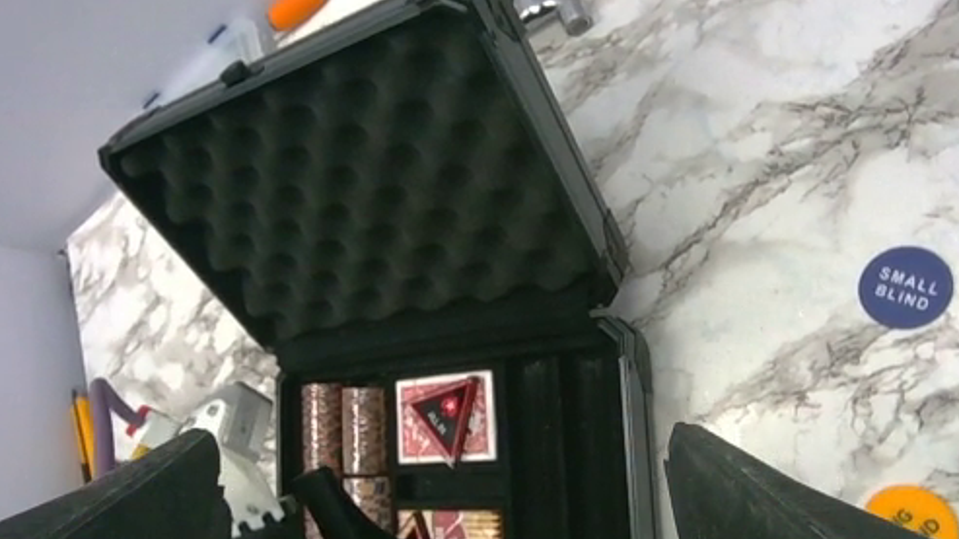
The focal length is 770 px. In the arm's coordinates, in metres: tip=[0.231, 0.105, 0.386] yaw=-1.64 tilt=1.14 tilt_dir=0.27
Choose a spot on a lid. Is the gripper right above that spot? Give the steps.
Lid: at (378, 172)
Spot straight below the gripper: (835, 457)
Offset right in the picture ~ -0.223 m
Offset up in the picture ~ 0.183 m
Picture right, in the arm's axes = (cos(yaw), sin(yaw)) = (cos(-1.64), sin(-1.64)) = (-0.069, -0.998)
Picture up, in the arm's axes = (-sin(yaw), cos(yaw)) = (0.998, -0.069)
Move = offset right * picture right + offset up * picture up = -0.223 * (-0.069, -0.998) + 0.183 * (0.998, -0.069) = (0.198, 0.210) m
Target = tip + move = (0.231, 0.105) + (0.198, 0.210) = (0.429, 0.315) m
Distance to move = sqrt(0.198**2 + 0.210**2) = 0.289 m
Lined up (within 0.02 m)? 0.289 >= 0.02, so no
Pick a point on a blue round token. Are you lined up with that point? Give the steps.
Blue round token: at (905, 288)
Spot straight below the gripper: (835, 457)
Offset right in the picture ~ 0.046 m
Offset up in the picture ~ 0.094 m
Picture right, in the arm's axes = (cos(yaw), sin(yaw)) = (cos(-1.64), sin(-1.64)) = (-0.069, -0.998)
Picture up, in the arm's axes = (-sin(yaw), cos(yaw)) = (0.998, -0.069)
Move = offset right * picture right + offset up * picture up = 0.046 * (-0.069, -0.998) + 0.094 * (0.998, -0.069) = (0.091, -0.052) m
Target = tip + move = (0.231, 0.105) + (0.091, -0.052) = (0.322, 0.053) m
Distance to move = sqrt(0.091**2 + (-0.052)**2) = 0.105 m
Lined up (within 0.02 m)? 0.105 >= 0.02, so no
